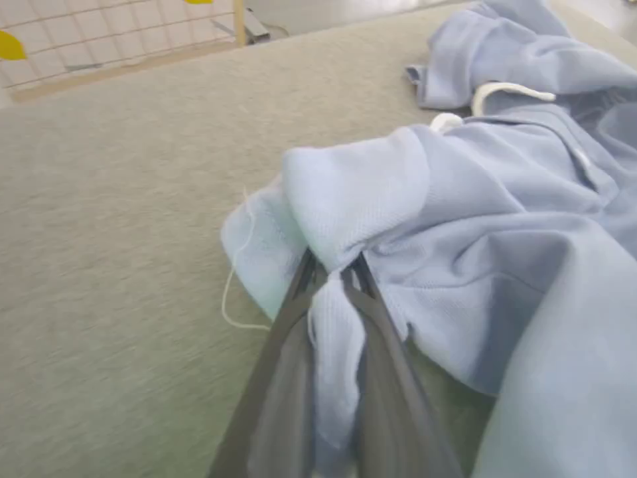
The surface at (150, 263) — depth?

About 5.5 inches

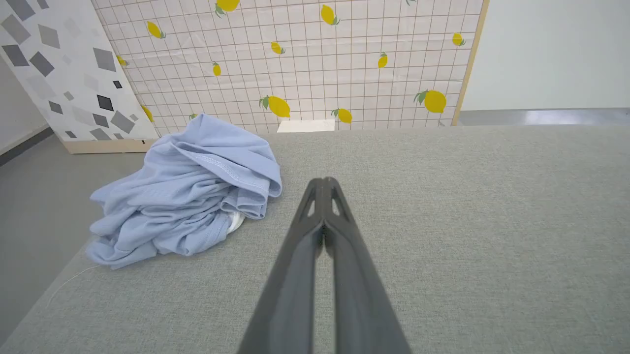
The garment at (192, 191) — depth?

About 9.1 inches

